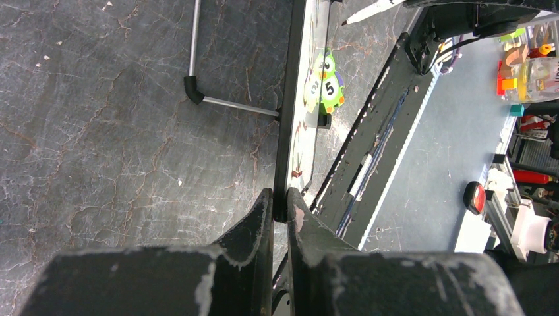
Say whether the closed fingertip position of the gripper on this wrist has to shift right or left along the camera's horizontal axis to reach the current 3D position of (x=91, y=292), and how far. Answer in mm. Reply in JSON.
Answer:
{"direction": "left", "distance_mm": 20}

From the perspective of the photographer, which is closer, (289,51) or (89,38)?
(289,51)

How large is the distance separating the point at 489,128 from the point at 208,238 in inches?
30.31

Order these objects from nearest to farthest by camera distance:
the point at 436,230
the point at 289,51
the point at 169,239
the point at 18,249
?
1. the point at 289,51
2. the point at 18,249
3. the point at 169,239
4. the point at 436,230

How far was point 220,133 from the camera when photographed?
0.920 ft

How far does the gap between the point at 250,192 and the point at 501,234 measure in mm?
873

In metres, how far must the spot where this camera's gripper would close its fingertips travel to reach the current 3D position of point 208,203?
0.150

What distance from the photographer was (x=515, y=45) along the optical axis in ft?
2.478

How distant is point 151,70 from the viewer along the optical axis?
23.7 cm

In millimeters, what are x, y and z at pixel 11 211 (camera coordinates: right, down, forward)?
(-185, 36, 192)

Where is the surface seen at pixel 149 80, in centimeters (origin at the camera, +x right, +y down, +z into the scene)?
(-11.2, -6.6, 23.7)

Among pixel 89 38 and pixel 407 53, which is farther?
pixel 407 53

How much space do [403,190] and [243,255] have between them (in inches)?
18.79

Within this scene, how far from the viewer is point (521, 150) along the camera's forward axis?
12.192 ft

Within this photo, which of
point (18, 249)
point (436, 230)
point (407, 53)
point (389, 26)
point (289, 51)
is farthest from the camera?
point (436, 230)

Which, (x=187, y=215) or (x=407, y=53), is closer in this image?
(x=187, y=215)

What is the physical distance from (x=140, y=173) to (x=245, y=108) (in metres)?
0.117

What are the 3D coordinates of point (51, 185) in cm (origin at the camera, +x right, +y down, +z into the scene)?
(-16.8, 1.9, 20.4)

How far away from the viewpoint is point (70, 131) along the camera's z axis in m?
0.208

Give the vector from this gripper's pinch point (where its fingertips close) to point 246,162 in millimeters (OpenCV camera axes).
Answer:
(-37, -15, 152)

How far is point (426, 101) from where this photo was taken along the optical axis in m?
0.516

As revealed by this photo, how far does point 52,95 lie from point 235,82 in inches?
5.76

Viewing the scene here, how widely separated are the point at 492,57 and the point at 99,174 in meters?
0.859

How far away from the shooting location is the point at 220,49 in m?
0.272

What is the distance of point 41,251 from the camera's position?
204 mm

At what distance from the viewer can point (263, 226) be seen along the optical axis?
9.4 cm

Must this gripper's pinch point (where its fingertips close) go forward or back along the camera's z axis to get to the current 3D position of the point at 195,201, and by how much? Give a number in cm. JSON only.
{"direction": "forward", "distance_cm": 12.1}
